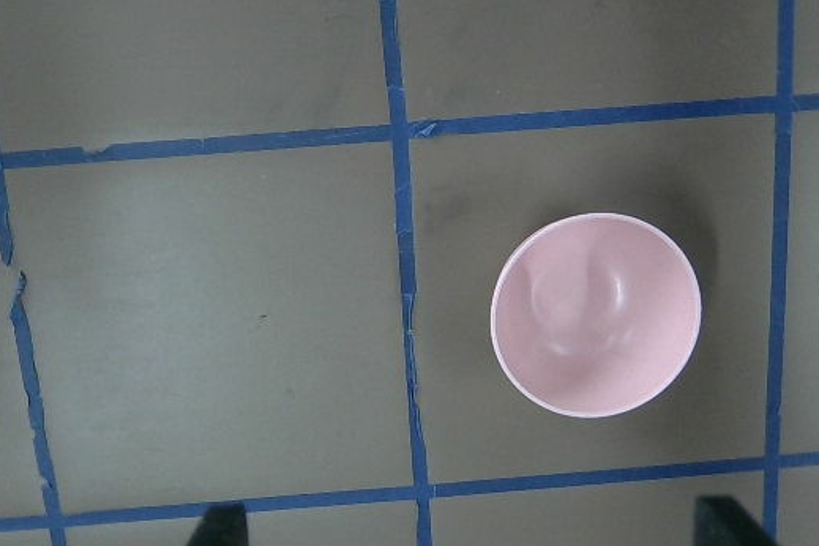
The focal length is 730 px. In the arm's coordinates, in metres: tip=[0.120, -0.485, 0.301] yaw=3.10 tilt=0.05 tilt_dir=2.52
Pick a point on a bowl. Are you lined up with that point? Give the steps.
Bowl: pixel (595, 310)
Going straight down, the gripper lands at: (416, 283)
Error right in the image: about 0.113 m
Error up in the image: about -0.020 m
Image right, in the arm's axes = (cos(yaw), sin(yaw)) = (cos(3.10), sin(3.10)) = (-0.999, 0.042)
Image up, in the arm's axes = (-sin(yaw), cos(yaw)) = (-0.042, -0.999)
Move = error right * image right + error up * image up = 0.113 * (-0.999, 0.042) + (-0.020) * (-0.042, -0.999) = (-0.112, 0.025) m
Target = tip + move = (0.120, -0.485) + (-0.112, 0.025) = (0.008, -0.460) m
Length of the move = sqrt((-0.112)^2 + 0.025^2) = 0.115 m
Lined up (within 0.02 m)? 0.115 >= 0.02, so no
